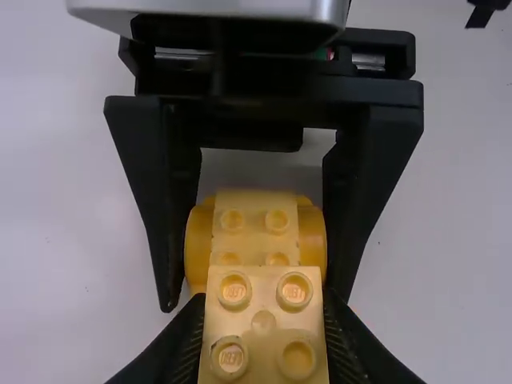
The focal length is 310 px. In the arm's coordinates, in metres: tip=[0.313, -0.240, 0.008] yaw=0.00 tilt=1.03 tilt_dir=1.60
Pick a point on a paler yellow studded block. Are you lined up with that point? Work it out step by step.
Paler yellow studded block: pixel (264, 338)
Going straight down, the gripper lands at: (264, 308)
Offset right in the picture ≈ 0.001 m
Offset up in the picture ≈ -0.010 m
Picture right, in the arm's axes = (cos(yaw), sin(yaw)) = (cos(0.00), sin(0.00)) = (1.000, 0.000)
Picture up, in the arm's axes = (-sin(yaw), cos(yaw)) = (0.000, 1.000)
Move = offset right × picture right + offset up × picture up = 0.001 × (1.000, 0.000) + (-0.010) × (0.000, 1.000) = (0.001, -0.010) m
Goal = tip + move = (0.313, -0.240) + (0.001, -0.010) = (0.314, -0.250) m
Length of the move = √(0.001² + (-0.010)²) = 0.010 m
Lined up (within 0.02 m)? 0.010 < 0.02, so yes
